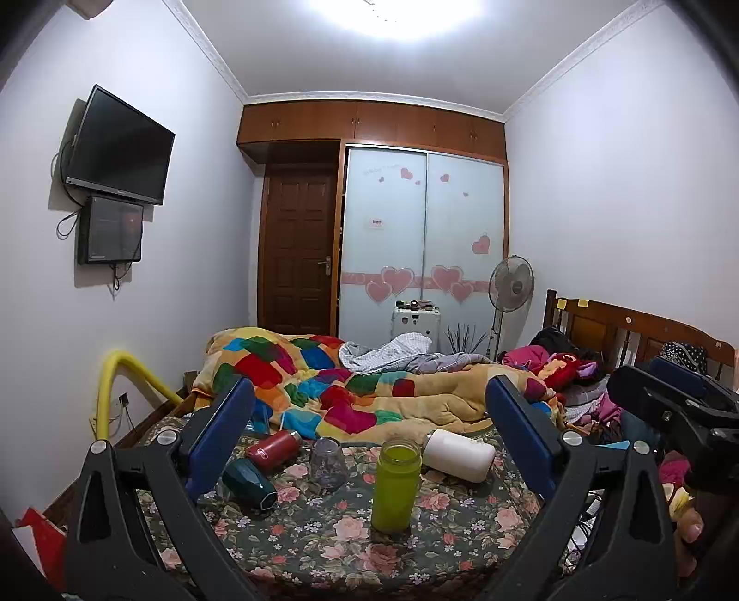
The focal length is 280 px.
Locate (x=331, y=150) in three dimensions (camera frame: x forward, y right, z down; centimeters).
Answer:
(241.1, -36.6, -138.4)

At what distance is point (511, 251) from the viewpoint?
2.265 meters

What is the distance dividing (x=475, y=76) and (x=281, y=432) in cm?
245.8

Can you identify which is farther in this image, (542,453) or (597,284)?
(597,284)

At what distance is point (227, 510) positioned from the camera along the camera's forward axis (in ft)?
1.099

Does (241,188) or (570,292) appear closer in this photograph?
(570,292)

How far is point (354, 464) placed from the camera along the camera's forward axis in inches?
19.79

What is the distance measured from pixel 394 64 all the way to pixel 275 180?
69.32 inches

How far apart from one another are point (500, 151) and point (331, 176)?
1.729 metres

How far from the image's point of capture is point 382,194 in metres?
2.274

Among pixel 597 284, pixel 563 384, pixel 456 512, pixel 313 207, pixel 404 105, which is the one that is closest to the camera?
pixel 456 512

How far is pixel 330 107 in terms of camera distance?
2103mm

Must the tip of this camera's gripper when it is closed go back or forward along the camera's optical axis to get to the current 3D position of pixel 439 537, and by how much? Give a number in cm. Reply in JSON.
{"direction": "forward", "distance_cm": 18.7}

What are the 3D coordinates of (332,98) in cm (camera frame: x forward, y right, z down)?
(206.5, -33.8, -177.8)

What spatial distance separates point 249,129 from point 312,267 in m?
1.548

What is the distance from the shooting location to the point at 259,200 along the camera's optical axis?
109.69 inches

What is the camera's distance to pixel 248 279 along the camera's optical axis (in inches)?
111.88

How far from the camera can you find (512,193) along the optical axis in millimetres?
2197

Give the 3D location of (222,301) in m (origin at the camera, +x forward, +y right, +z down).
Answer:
(2.249, -1.286, 0.032)

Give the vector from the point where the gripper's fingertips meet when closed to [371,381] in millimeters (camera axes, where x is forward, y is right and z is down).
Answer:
(902, 5, 275)

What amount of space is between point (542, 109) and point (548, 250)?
1130 millimetres

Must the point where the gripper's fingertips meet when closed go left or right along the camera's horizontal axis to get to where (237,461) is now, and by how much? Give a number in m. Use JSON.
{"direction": "left", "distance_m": 0.228}

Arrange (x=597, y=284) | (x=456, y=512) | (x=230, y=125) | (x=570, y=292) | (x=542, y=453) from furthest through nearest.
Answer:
(x=230, y=125) → (x=570, y=292) → (x=597, y=284) → (x=456, y=512) → (x=542, y=453)

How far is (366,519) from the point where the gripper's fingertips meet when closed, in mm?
400

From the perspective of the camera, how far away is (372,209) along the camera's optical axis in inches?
90.14

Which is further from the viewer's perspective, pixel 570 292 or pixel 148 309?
pixel 570 292

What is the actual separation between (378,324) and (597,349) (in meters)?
1.702
